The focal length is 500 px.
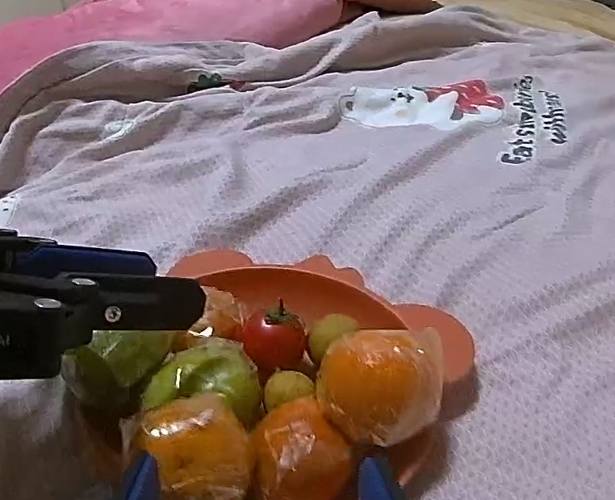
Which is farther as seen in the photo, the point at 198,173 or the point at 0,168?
the point at 0,168

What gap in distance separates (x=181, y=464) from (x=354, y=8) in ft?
3.23

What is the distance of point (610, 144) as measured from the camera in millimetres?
364

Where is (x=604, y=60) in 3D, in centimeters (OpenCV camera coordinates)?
(43.6, -29.7, 59.9)

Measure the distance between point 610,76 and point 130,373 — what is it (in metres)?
0.66

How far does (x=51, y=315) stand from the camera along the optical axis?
0.11 metres

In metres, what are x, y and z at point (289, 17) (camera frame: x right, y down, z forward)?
(-0.019, -0.356, 0.696)

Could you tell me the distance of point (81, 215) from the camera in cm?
30.8

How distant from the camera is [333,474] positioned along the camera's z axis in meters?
0.15

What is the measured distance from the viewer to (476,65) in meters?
0.55

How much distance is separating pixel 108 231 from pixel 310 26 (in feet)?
1.97

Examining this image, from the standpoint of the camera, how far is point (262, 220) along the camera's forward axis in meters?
0.29

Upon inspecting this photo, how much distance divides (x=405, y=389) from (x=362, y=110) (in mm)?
337

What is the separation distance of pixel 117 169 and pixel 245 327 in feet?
0.81

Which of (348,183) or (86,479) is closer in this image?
(86,479)

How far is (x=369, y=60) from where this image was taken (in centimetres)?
55.8

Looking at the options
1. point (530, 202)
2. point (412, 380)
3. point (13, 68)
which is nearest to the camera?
point (412, 380)

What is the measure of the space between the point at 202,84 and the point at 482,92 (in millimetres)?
283

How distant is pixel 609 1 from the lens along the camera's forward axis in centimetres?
142.2

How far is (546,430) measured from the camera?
164 mm

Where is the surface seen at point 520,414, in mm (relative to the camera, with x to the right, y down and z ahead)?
(84, 60, 173)

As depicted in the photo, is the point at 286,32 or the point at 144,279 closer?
the point at 144,279

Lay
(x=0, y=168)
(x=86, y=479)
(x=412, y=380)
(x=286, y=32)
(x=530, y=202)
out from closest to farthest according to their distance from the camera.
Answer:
(x=412, y=380), (x=86, y=479), (x=530, y=202), (x=0, y=168), (x=286, y=32)
